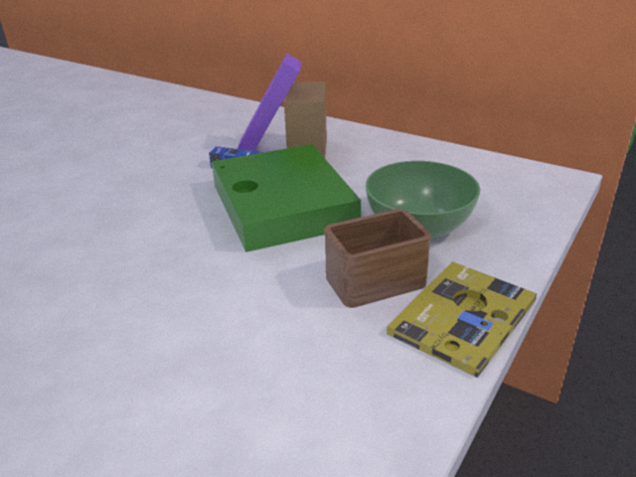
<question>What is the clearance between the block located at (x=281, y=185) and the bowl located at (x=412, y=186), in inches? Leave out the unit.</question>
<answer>0.3</answer>
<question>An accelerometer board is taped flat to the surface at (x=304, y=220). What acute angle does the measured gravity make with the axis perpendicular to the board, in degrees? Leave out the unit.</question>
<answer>90</answer>
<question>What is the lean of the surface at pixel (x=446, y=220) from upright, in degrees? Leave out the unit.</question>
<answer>12</answer>
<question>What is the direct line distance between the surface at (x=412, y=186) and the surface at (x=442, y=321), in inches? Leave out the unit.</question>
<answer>10.5</answer>
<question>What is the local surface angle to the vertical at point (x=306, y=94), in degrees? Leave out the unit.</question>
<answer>90</answer>
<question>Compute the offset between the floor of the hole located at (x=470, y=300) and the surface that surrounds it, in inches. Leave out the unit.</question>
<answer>0.4</answer>
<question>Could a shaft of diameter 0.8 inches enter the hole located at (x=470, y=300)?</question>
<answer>Yep.</answer>
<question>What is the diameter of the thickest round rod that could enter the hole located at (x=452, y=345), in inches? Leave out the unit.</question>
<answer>0.6</answer>
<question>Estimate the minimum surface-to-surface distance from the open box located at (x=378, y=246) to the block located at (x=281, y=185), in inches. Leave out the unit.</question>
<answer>3.1</answer>
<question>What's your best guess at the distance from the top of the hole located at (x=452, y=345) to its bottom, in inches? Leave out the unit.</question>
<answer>0.2</answer>
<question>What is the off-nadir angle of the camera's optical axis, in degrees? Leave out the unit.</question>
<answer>57</answer>
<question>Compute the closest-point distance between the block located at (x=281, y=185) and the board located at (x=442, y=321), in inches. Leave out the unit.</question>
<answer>5.6</answer>
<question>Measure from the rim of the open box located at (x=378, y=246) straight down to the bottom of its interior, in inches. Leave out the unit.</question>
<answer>2.4</answer>
